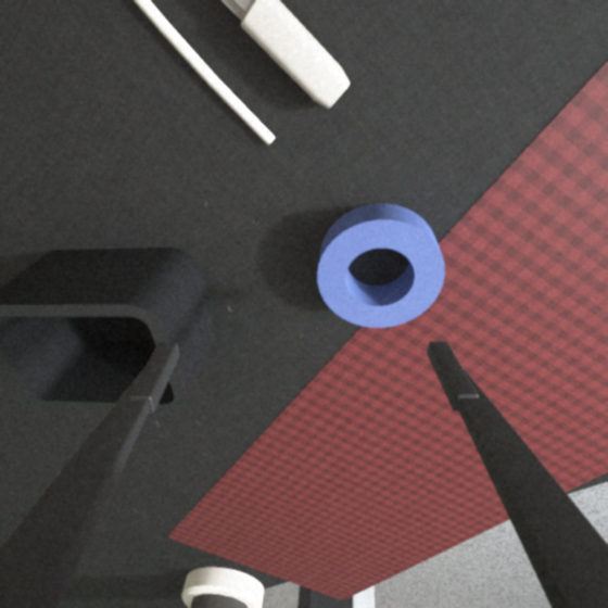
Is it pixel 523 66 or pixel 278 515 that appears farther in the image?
pixel 278 515

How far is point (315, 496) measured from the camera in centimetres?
33.5

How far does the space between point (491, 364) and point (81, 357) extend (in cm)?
24.3

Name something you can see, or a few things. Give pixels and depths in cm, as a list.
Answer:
- plug (292, 48): 14.2 cm

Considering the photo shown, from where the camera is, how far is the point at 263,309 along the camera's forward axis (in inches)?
8.99

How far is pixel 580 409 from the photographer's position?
249 mm

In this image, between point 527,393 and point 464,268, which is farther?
point 527,393

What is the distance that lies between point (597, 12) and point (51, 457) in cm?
44.2

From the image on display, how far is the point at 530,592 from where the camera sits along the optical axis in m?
2.06

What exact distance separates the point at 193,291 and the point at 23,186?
98mm

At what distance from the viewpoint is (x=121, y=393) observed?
0.690 ft

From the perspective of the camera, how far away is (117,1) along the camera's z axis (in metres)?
0.15

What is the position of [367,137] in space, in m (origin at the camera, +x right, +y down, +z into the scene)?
(0.027, -0.071, 0.170)

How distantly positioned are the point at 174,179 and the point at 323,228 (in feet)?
0.24

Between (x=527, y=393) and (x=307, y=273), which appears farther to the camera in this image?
(x=527, y=393)

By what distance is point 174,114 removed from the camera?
0.17 meters

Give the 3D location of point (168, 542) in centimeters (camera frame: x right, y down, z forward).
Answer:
(-14.0, 24.6, 41.1)

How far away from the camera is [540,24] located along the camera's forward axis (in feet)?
0.47
